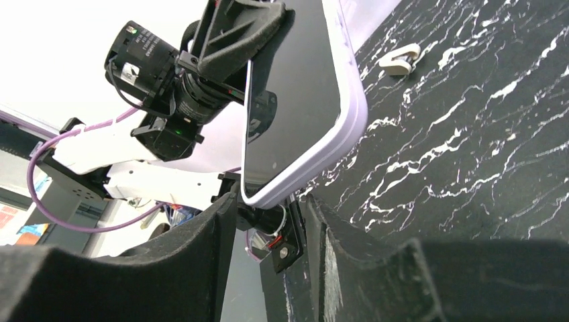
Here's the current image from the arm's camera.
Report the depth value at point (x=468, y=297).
0.030 m.
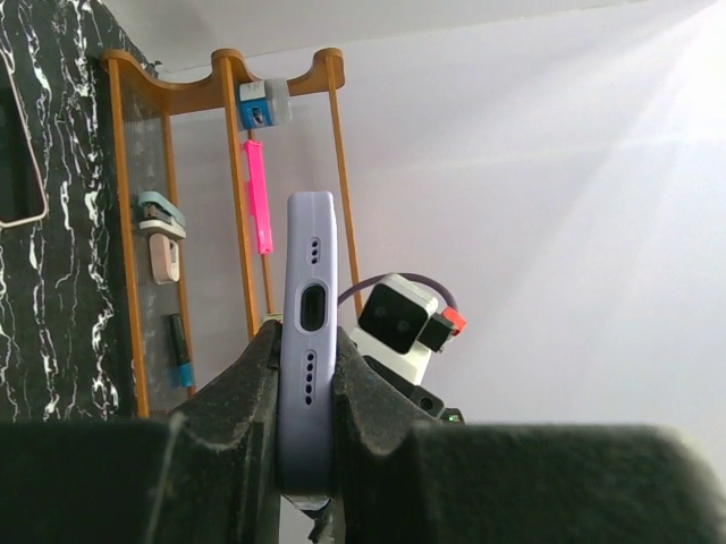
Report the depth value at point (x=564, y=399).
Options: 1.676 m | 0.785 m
0.785 m
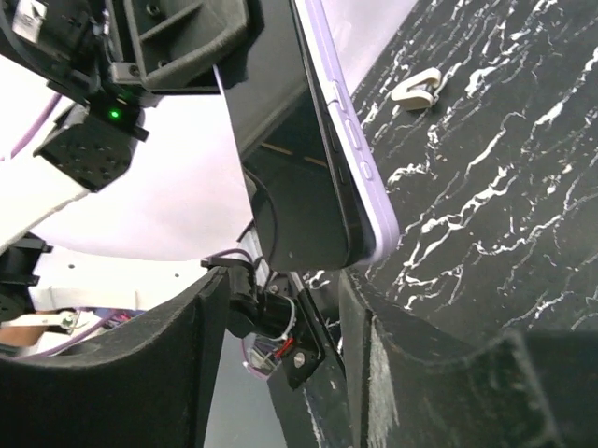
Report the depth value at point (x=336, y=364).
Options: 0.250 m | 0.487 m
0.487 m
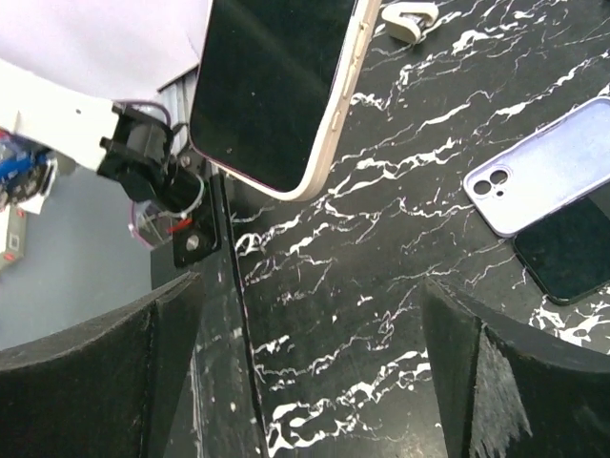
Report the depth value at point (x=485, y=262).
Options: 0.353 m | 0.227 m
0.353 m
